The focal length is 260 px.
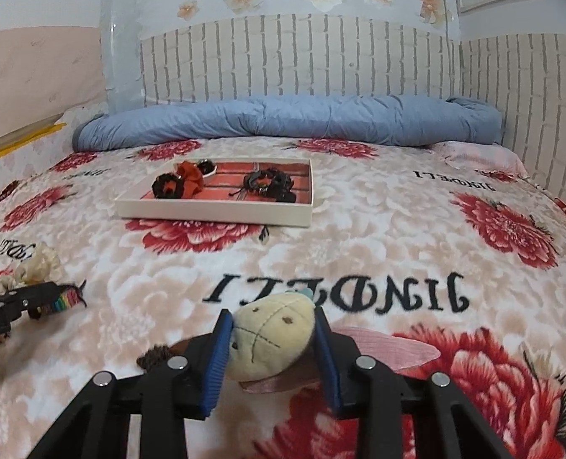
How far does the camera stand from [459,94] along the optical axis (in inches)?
41.90

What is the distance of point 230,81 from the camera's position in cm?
120.2

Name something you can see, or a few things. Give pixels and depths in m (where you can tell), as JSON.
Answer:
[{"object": "cream scrunchie", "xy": [37, 265]}, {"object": "white tray", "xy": [214, 215], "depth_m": 0.366}, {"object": "pineapple plush clip", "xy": [269, 336], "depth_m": 0.096}, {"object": "brown hair tie", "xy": [154, 355]}, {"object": "blue quilt", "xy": [290, 118], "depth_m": 0.885}]

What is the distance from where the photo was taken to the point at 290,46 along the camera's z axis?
1084 millimetres

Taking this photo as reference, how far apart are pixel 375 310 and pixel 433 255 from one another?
5.38 inches

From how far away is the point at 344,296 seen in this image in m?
0.240

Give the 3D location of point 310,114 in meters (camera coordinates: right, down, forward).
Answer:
(0.104, -0.426, 0.884)

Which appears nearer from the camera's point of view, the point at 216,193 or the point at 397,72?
the point at 216,193

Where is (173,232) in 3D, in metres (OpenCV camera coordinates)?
(-0.157, 0.002, 0.348)

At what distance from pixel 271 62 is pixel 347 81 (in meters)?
0.399

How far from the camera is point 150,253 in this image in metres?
0.303

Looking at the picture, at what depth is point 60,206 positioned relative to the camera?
17.60 inches

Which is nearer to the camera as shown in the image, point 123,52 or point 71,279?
point 71,279

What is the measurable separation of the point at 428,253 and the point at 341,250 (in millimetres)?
118

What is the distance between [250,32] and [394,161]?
1036 millimetres

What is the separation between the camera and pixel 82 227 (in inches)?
14.39

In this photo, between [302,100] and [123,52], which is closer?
[302,100]

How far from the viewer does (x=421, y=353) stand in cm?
11.3
